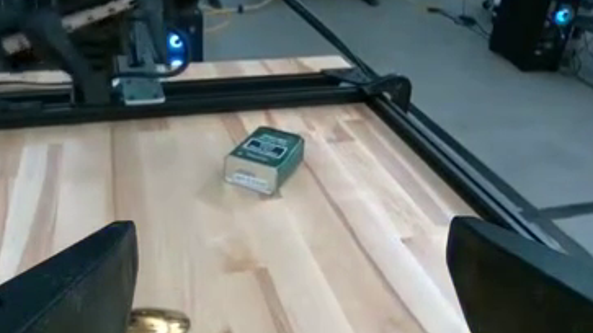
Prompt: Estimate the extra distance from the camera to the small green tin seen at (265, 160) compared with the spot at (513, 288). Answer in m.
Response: Around 0.448m deeper.

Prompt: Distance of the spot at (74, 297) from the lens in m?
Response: About 0.076m.

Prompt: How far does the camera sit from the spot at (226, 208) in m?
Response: I'd say 0.520m.

